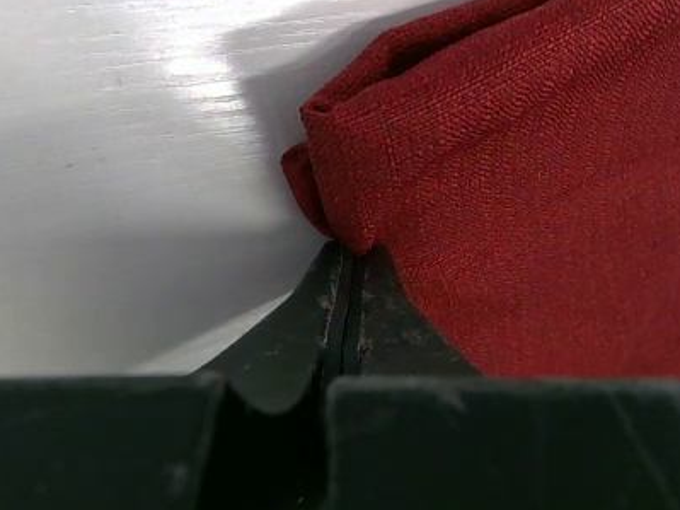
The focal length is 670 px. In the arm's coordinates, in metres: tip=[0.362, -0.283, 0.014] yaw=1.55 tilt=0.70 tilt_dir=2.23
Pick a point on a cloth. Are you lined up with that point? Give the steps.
Cloth: at (600, 159)
Spot straight below the gripper: (348, 247)
Offset right in the picture: about 0.069 m
Offset up in the picture: about 0.008 m
Picture right, in the arm's axes = (cos(yaw), sin(yaw)) = (cos(1.55), sin(1.55)) = (0.021, 1.000)
Picture up, in the arm's axes = (-sin(yaw), cos(yaw)) = (-1.000, 0.021)
Move = offset right * picture right + offset up * picture up = 0.069 * (0.021, 1.000) + 0.008 * (-1.000, 0.021) = (-0.007, 0.069) m
Goal = tip + move = (0.362, -0.283) + (-0.007, 0.069) = (0.355, -0.214) m
Distance to move = sqrt((-0.007)^2 + 0.069^2) = 0.069 m
Lined up (within 0.02 m)? 0.069 >= 0.02, so no
